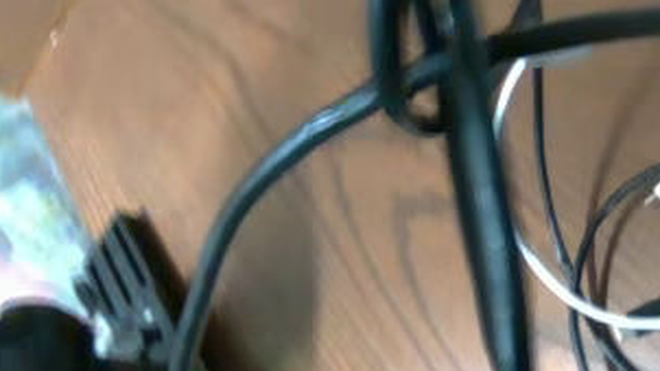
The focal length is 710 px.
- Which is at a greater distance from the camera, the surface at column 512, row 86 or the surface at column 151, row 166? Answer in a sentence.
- That would be the surface at column 151, row 166.
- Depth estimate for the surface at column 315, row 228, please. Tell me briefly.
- 479 mm or so.
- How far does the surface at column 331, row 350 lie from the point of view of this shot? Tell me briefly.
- Looks like 437 mm.
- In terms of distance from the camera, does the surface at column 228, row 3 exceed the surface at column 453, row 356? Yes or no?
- yes
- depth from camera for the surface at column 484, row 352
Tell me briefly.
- Roughly 359 mm from the viewpoint.
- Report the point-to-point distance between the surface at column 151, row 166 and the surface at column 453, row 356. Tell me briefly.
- Around 369 mm, point to point.
